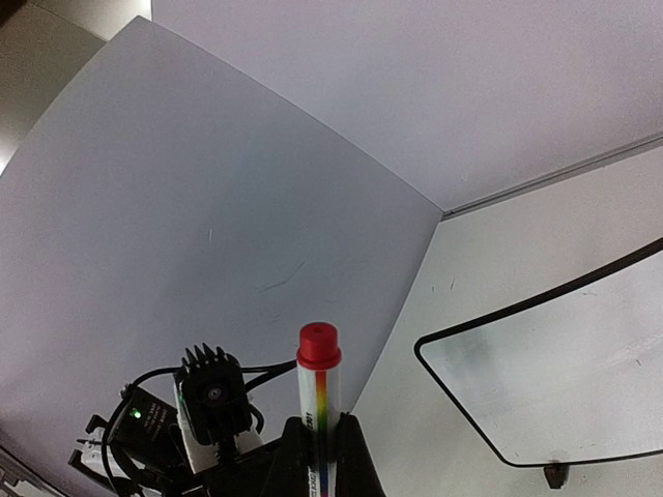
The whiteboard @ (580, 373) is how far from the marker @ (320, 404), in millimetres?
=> 240 millimeters
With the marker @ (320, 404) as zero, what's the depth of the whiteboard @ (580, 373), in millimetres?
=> 128 millimeters
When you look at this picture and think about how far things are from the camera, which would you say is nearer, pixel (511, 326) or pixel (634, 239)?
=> Pixel (511, 326)
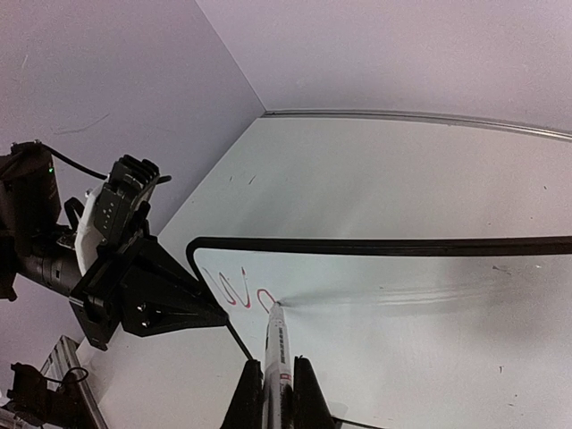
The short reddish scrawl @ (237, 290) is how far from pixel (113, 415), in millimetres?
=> 412 millimeters
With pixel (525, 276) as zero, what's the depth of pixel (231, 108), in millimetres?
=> 629 millimeters
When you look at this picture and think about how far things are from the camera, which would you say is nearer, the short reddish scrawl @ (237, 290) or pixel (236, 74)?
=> The short reddish scrawl @ (237, 290)
